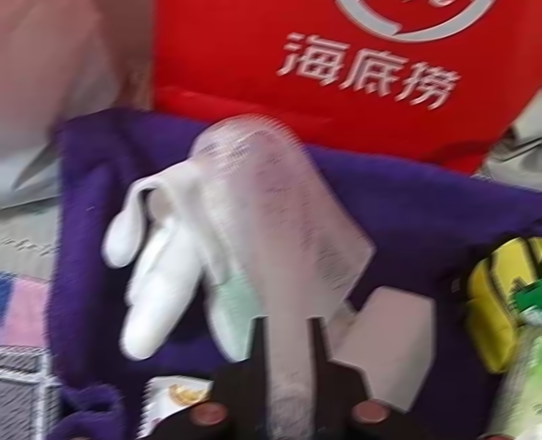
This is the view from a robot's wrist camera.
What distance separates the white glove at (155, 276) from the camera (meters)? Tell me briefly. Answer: About 0.155 m.
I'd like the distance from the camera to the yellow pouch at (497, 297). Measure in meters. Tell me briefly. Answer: 0.223 m from the camera.
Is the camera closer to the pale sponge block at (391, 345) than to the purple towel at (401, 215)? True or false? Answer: true
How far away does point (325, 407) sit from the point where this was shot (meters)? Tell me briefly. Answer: Somewhere near 0.081 m.
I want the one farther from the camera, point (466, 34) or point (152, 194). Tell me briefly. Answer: Probably point (466, 34).
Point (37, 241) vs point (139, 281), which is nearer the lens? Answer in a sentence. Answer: Point (139, 281) is closer.
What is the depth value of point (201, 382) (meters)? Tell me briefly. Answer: Close to 0.177 m.
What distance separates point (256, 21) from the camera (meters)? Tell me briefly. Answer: Somewhere near 0.184 m.
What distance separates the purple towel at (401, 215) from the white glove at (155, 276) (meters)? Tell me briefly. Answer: Around 0.167 m.
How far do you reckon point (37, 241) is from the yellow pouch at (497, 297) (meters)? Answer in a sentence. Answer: My estimate is 0.265 m.
